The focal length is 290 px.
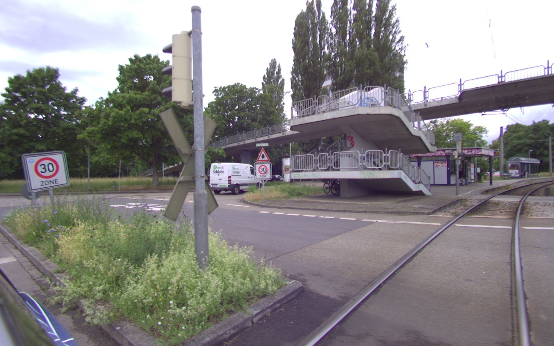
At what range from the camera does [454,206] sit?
1284 cm

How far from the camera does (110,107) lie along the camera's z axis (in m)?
26.6

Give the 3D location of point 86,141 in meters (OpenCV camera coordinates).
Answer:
(-18.87, -3.04, 29.11)

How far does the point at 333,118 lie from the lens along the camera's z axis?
45.6 feet

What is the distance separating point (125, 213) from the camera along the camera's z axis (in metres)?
11.8

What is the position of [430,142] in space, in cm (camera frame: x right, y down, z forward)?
(940, -169, 1710)

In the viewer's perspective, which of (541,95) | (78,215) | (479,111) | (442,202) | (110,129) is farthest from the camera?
(110,129)

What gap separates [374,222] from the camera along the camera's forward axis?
873 centimetres

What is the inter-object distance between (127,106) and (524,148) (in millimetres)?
89274

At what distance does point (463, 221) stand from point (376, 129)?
7445mm

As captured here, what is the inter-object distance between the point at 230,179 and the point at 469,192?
16.8m

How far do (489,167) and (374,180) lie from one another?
2529 cm

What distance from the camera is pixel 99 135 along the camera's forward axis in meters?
27.7

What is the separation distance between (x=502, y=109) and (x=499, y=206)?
8138 millimetres

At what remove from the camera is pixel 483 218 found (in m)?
9.21

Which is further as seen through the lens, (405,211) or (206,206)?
(206,206)

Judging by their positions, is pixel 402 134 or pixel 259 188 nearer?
pixel 402 134

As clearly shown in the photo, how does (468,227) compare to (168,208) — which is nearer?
(468,227)

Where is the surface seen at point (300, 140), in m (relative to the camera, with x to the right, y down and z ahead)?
(2.77, -3.10, 28.81)

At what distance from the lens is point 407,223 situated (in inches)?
329

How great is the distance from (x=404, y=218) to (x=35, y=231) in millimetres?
10158

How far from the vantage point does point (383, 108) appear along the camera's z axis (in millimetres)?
12952

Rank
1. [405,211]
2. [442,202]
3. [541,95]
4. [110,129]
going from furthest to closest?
[110,129]
[541,95]
[442,202]
[405,211]
